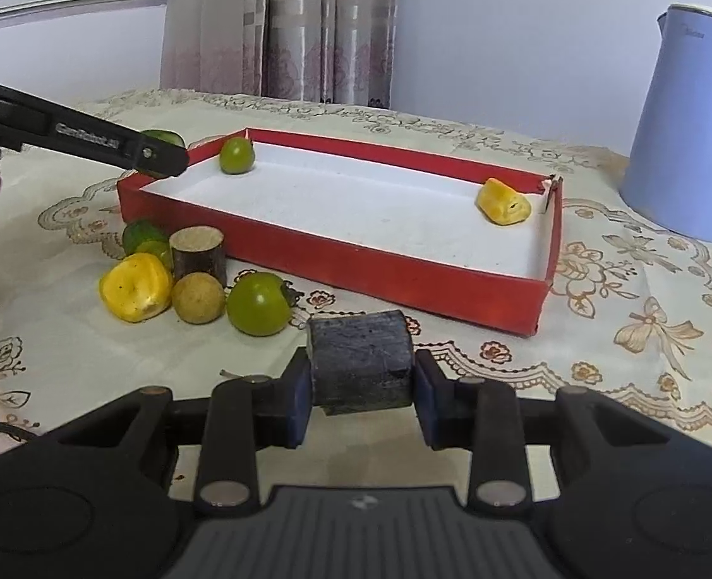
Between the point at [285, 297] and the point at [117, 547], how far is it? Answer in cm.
Looks like 19.9 cm.
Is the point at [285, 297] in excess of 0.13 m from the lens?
yes
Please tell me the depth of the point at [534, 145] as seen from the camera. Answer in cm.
About 60.0 cm from the camera.
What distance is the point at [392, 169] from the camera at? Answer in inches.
Somewhere near 16.8 in.
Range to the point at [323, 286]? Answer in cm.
Roughly 28.9 cm from the viewpoint.
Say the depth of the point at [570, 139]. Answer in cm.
The depth is 110.0 cm.
